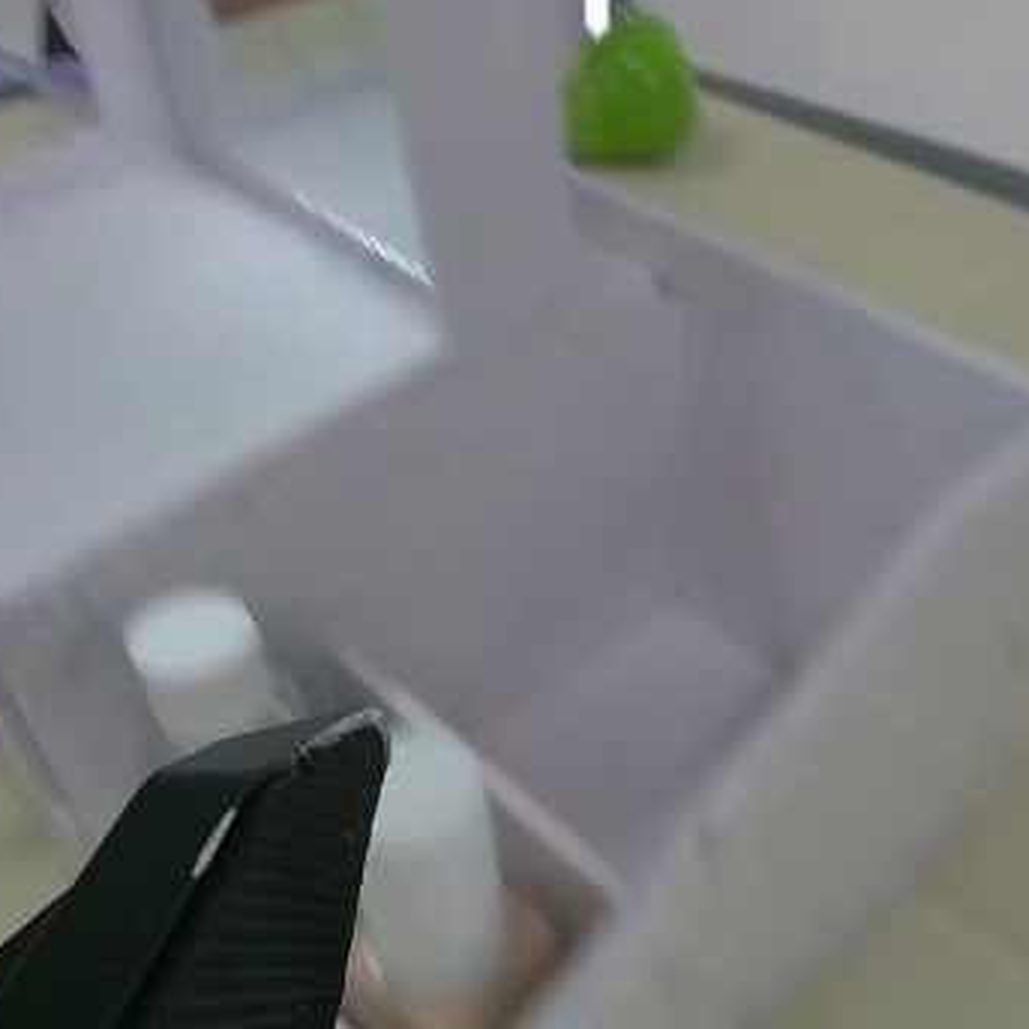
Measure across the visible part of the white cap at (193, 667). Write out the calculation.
Actual size ≈ 2.2 cm
Opposite edges: (142, 685), (262, 645)
Size in the image = √((262 − 142)² + (685 − 645)²) = 126 px
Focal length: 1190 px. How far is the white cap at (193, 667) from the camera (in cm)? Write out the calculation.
Distance = focal length × actual size ÷ size in the image = 1190 × 2.2 ÷ 126 = 20.8 cm
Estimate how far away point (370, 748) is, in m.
0.099
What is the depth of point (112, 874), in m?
0.068
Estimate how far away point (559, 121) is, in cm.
24.4
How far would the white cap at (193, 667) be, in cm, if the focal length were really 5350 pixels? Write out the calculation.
Distance = focal length × actual size ÷ size in the image = 5350 × 2.2 ÷ 126 = 93.4 cm
